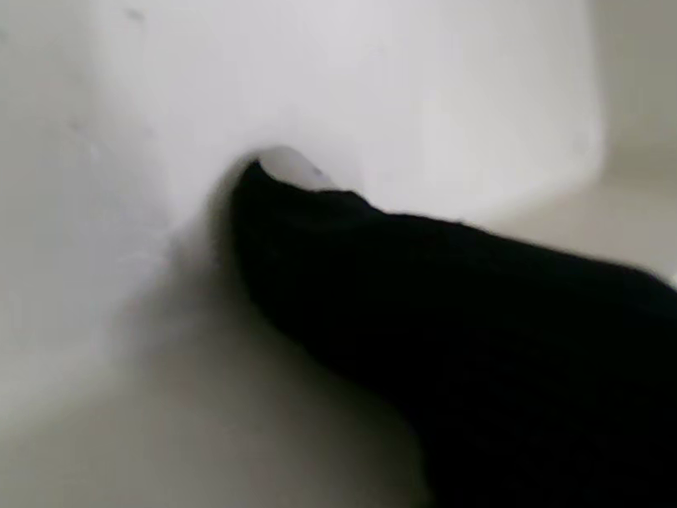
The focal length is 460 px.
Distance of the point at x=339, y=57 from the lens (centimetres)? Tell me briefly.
In camera coordinates, the point at x=339, y=57 has a depth of 14.4 cm.

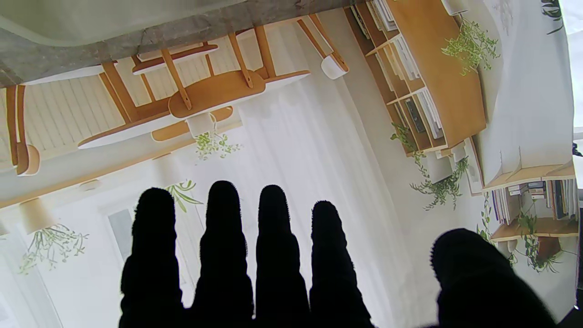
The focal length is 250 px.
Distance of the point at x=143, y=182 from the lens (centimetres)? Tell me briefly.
In camera coordinates, the point at x=143, y=182 has a depth of 42.1 cm.

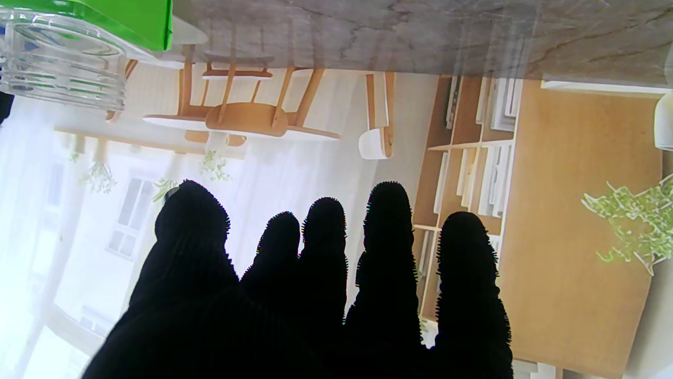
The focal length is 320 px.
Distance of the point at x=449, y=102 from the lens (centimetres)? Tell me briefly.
In camera coordinates, the point at x=449, y=102 has a depth of 47.1 cm.

